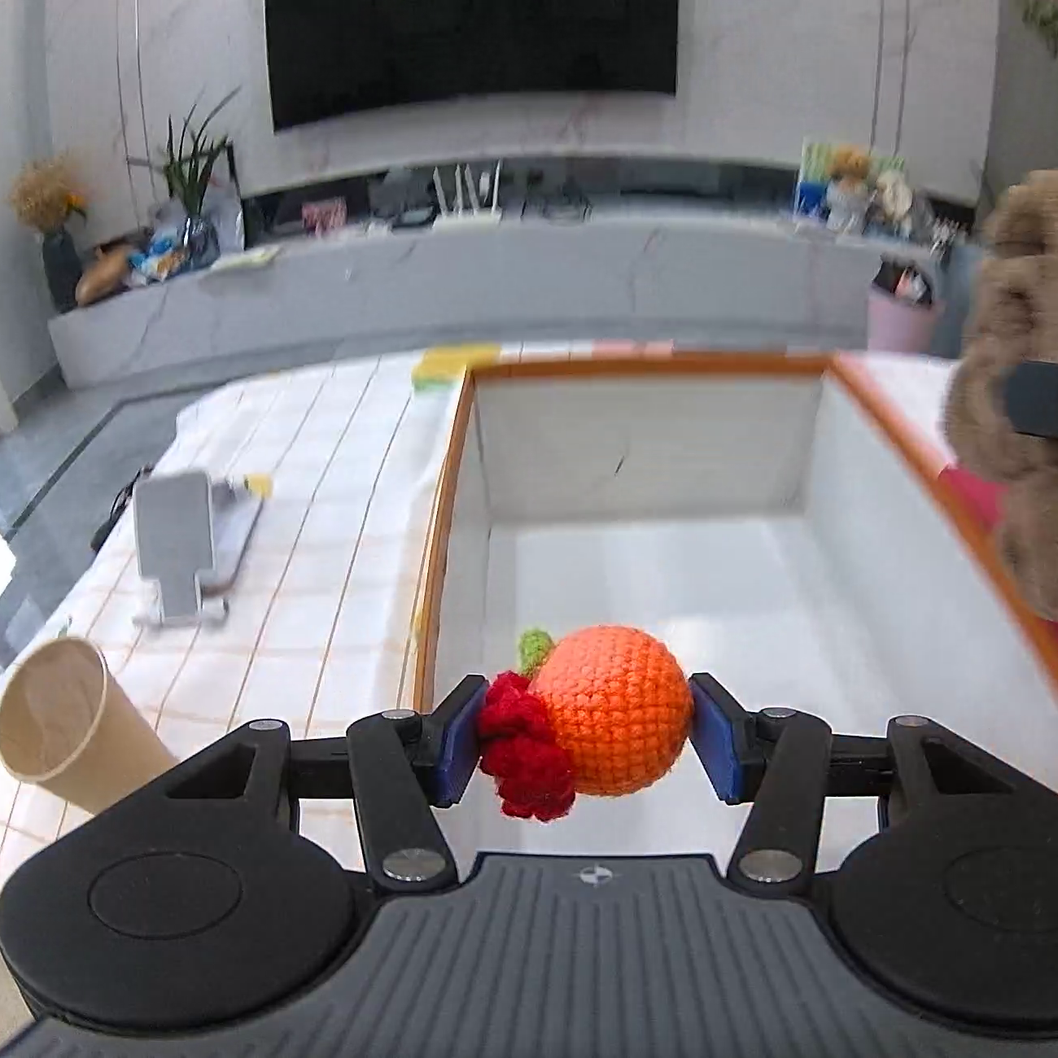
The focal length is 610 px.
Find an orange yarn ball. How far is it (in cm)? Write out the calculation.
Location: (616, 696)
Edges: (556, 735), (683, 675)
Size in pixels = √((683 - 556)² + (735 - 675)²) = 140 px
Real size ≈ 2.9 cm
Distance = focal length · real size / size in pixels = 610 · 2.9 / 140 = 12.6 cm
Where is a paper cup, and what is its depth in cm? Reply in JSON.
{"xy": [110, 758], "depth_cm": 17.5}
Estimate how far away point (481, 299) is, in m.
1.596
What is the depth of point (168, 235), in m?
1.457
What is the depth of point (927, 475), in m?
0.235
